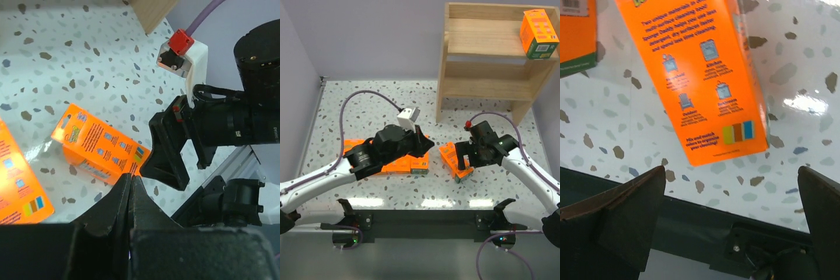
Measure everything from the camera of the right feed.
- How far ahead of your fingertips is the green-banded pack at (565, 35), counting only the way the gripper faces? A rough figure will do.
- approximately 11 centimetres
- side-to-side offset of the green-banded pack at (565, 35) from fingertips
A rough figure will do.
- left: 14 centimetres
